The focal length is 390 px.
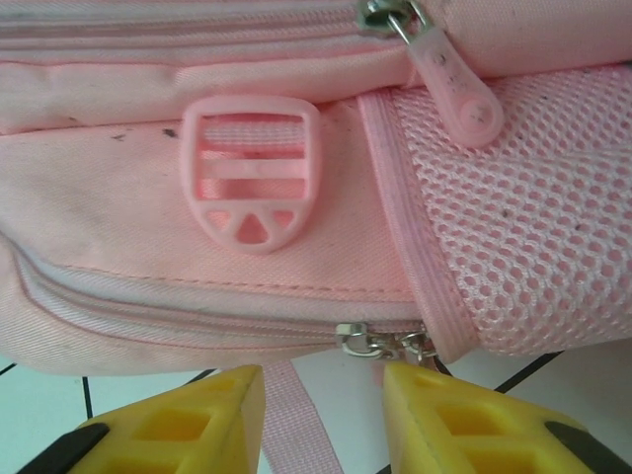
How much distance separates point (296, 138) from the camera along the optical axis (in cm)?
9.7

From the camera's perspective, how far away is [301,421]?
0.207m

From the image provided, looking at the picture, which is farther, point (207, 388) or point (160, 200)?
point (160, 200)

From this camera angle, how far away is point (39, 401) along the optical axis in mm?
269

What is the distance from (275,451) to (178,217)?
15.8 cm

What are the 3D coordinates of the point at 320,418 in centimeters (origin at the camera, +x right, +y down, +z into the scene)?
(0.3, 9.3, 20.5)

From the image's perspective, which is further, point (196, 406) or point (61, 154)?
point (61, 154)

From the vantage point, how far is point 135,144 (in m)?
0.106

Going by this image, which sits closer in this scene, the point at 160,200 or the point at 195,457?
the point at 195,457

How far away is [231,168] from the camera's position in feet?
0.311

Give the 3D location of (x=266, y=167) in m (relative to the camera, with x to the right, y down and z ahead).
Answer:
(-0.012, -0.018, 0.095)

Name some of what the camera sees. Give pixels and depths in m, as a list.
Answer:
- pink buckle (252, 173): 0.095 m
- pink strap (297, 426): 0.207 m

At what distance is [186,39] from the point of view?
0.332ft

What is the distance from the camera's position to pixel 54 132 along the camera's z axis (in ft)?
0.358

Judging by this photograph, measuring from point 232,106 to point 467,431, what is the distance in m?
0.089

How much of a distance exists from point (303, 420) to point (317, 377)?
23mm

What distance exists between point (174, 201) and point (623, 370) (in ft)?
0.670

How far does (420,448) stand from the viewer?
0.063 metres
